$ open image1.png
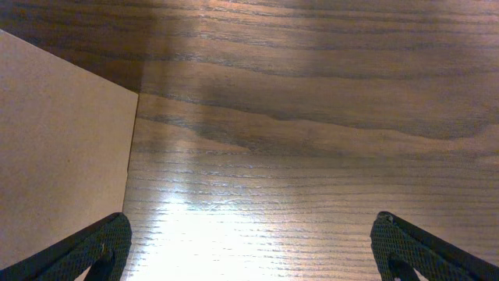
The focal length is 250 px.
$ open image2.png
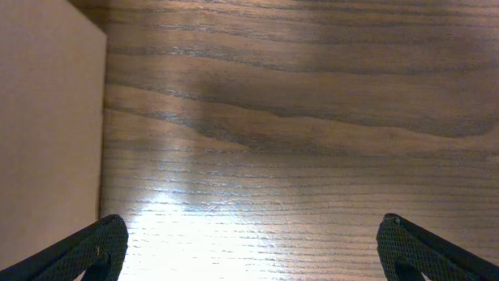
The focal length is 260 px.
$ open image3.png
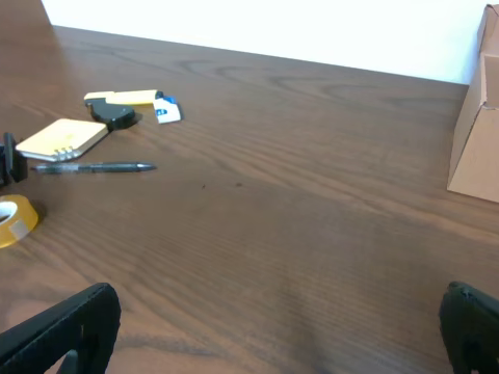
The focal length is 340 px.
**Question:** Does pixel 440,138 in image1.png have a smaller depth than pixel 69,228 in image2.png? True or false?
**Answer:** false

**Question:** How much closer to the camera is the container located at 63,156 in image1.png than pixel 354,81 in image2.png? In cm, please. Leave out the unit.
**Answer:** 5.8

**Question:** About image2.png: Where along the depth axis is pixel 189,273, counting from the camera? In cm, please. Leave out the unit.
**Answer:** 14.9

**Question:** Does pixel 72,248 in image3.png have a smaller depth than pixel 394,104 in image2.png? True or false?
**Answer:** false

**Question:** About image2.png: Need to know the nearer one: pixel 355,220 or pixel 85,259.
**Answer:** pixel 85,259

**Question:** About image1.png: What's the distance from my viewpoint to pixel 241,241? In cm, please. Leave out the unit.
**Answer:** 14.9

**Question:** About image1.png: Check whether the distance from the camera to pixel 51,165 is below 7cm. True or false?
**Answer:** false

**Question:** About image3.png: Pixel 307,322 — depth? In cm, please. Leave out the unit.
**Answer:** 24.4

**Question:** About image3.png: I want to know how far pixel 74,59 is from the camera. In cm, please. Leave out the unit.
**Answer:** 71.2

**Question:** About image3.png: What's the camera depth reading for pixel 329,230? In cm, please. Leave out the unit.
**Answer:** 30.9

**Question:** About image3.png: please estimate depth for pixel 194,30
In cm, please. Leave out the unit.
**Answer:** 72.7

